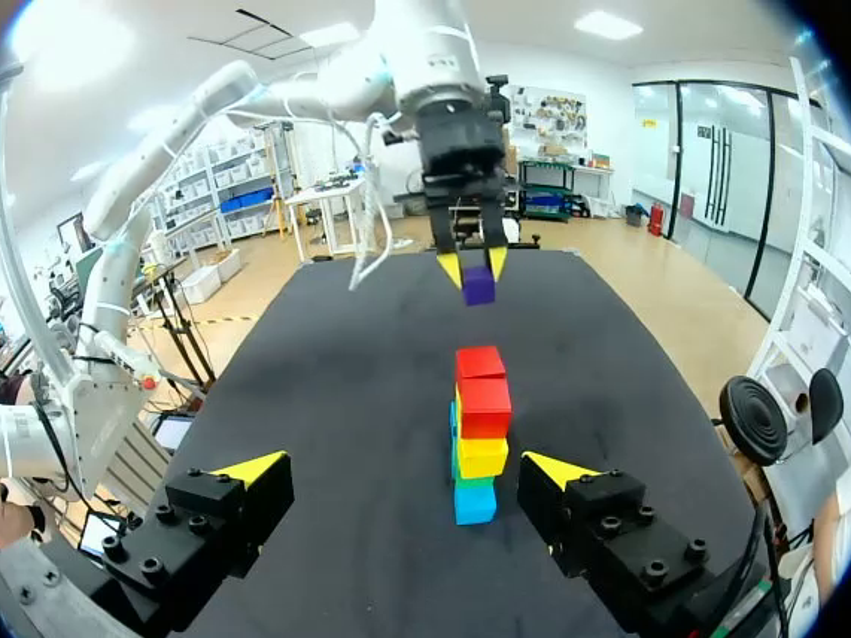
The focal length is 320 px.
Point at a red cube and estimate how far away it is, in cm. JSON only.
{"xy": [485, 406], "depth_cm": 19.0}
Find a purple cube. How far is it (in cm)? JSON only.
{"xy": [477, 276], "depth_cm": 30.4}
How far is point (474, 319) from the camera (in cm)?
47.6
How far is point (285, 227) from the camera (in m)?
3.994
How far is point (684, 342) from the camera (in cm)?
149.3
